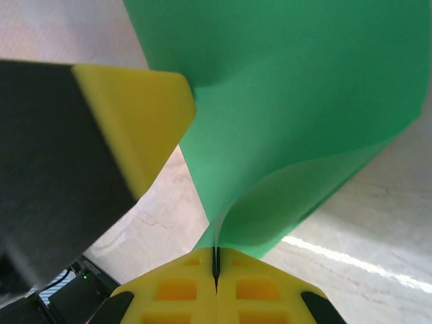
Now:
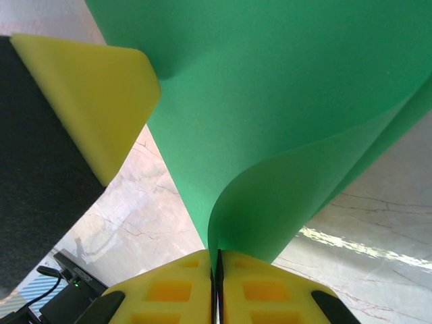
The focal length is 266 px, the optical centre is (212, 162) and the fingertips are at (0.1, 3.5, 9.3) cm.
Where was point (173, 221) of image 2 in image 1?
[189, 210]
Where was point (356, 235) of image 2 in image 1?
[358, 219]
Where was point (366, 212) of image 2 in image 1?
[368, 198]
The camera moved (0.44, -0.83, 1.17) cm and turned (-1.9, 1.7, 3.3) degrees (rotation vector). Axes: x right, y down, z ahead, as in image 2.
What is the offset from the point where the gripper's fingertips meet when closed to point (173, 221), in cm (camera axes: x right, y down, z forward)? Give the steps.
Match in image 1: (189, 210)
Lens distortion: small
Corrected for the turn = (189, 210) rotated by (1.9, -1.7, -3.3) degrees = (184, 203)
Disparity in y = 203 - 221 = -18 px
Pixels from centre = 203 - 162 = 41 px
Depth = (focal length * move down - pixels from centre * move ahead) / disparity = (266 * (-0.83) - 41 * 1.17) / (-18) = (-220.78 - 47.97) / (-18) = -268.75 / (-18) = 14.9 cm
Right of the camera = (x - centre x) * depth / focal length = (173 - 212) * 14.9 / 266 = -2.2 cm
Down from the camera = (y - centre y) * depth / focal length = (221 - 162) * 14.9 / 266 = 3.3 cm
Offset = (right, down, depth) - fingertips = (-2.2, 3.3, 14.9) - (0.1, 3.5, 9.3) = (-2.3, -0.2, 5.6) cm
If I closed now, would that point be between the fingertips? no
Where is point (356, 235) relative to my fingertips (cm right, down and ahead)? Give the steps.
Match in image 1: (358, 219)
Lens distortion: small
Corrected for the turn = (358, 219) rotated by (1.9, -1.7, -3.3) degrees = (350, 201)
Disparity in y = 201 - 235 = -34 px
Pixels from centre = 201 - 162 = 39 px
Depth = (focal length * move down - pixels from centre * move ahead) / disparity = (266 * (-0.83) - 39 * 1.17) / (-34) = (-220.78 - 45.63) / (-34) = -266.41 / (-34) = 7.8 cm
Right of the camera = (x - centre x) * depth / focal length = (356 - 212) * 7.8 / 266 = 4.2 cm
Down from the camera = (y - centre y) * depth / focal length = (235 - 162) * 7.8 / 266 = 2.1 cm
Offset = (right, down, depth) - fingertips = (4.2, 2.1, 7.8) - (0.1, 3.5, 9.3) = (4.1, -1.4, -1.5) cm
If I closed now, would that point be between the fingertips? maybe
